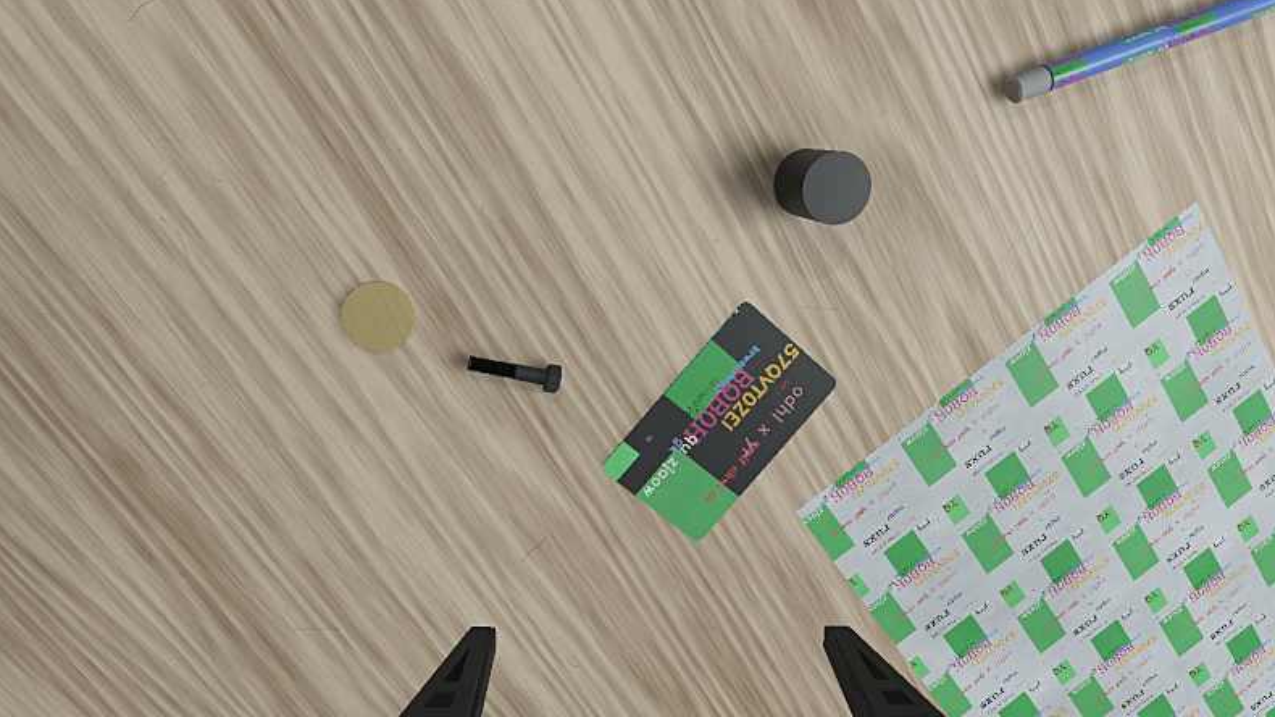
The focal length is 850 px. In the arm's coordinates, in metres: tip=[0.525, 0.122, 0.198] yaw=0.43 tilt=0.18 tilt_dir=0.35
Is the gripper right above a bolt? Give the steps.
Bolt: at (518, 372)
Where the gripper would land: (556, 385)
Gap right in the image ≈ -0.014 m
Gap up in the image ≈ 0.005 m
Image right, in the arm's axes = (cos(yaw), sin(yaw)) = (cos(0.43), sin(0.43)) = (0.909, 0.417)
Image up, in the arm's axes = (-sin(yaw), cos(yaw)) = (-0.417, 0.909)
Move = gap right · image right + gap up · image up = -0.014 · (0.909, 0.417) + 0.005 · (-0.417, 0.909) = (-0.015, -0.001) m
Goal = tip + move = (0.525, 0.122) + (-0.015, -0.001) = (0.510, 0.121) m
Length of the move = √((-0.015)² + (-0.001)²) = 0.015 m
Lined up (within 0.02 m)? 0.015 < 0.02, so yes
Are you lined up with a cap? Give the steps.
Cap: at (822, 184)
Where the gripper would land: (556, 385)
Gap right in the image ≈ 0.090 m
Gap up in the image ≈ 0.072 m
Image right, in the arm's axes = (cos(yaw), sin(yaw)) = (cos(0.43), sin(0.43)) = (0.909, 0.417)
Image up, in the arm's axes = (-sin(yaw), cos(yaw)) = (-0.417, 0.909)
Move = gap right · image right + gap up · image up = 0.090 · (0.909, 0.417) + 0.072 · (-0.417, 0.909) = (0.052, 0.103) m
Goal = tip + move = (0.525, 0.122) + (0.052, 0.103) = (0.577, 0.225) m
Length of the move = √(0.052² + 0.103²) = 0.115 m
Lined up (within 0.02 m)? 0.115 ≥ 0.02, so no
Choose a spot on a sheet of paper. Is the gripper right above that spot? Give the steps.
Sheet of paper: at (1096, 511)
Where the gripper would land: (556, 385)
Gap right in the image ≈ 0.242 m
Gap up in the image ≈ -0.076 m
Image right, in the arm's axes = (cos(yaw), sin(yaw)) = (cos(0.43), sin(0.43)) = (0.909, 0.417)
Image up, in the arm's axes = (-sin(yaw), cos(yaw)) = (-0.417, 0.909)
Move = gap right · image right + gap up · image up = 0.242 · (0.909, 0.417) + (-0.076) · (-0.417, 0.909) = (0.252, 0.032) m
Goal = tip + move = (0.525, 0.122) + (0.252, 0.032) = (0.777, 0.154) m
Length of the move = √(0.252² + 0.032²) = 0.254 m
Lined up (within 0.02 m)? 0.254 ≥ 0.02, so no
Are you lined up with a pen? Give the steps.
Pen: at (1149, 41)
Where the gripper would land: (556, 385)
Gap right in the image ≈ 0.226 m
Gap up in the image ≈ 0.122 m
Image right, in the arm's axes = (cos(yaw), sin(yaw)) = (cos(0.43), sin(0.43)) = (0.909, 0.417)
Image up, in the arm's axes = (-sin(yaw), cos(yaw)) = (-0.417, 0.909)
Move = gap right · image right + gap up · image up = 0.226 · (0.909, 0.417) + 0.122 · (-0.417, 0.909) = (0.155, 0.205) m
Goal = tip + move = (0.525, 0.122) + (0.155, 0.205) = (0.680, 0.327) m
Length of the move = √(0.155² + 0.205²) = 0.257 m
Lined up (within 0.02 m)? 0.257 ≥ 0.02, so no
